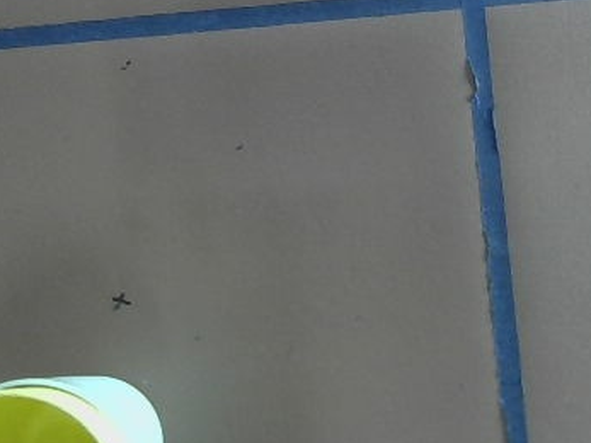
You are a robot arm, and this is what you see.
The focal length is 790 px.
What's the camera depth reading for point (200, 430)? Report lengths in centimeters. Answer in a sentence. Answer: It's about 34.4 cm away.
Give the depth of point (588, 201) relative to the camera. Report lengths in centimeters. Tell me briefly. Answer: Around 34.2 cm.
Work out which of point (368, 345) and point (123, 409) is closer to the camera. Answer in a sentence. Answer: Point (123, 409) sits closer.
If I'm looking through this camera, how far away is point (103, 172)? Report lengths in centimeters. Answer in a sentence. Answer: It's 35.1 cm away.
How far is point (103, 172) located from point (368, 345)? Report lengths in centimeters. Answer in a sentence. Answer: It comes to 13.9 cm.
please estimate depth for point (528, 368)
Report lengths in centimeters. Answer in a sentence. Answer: I'd estimate 33.9 cm.
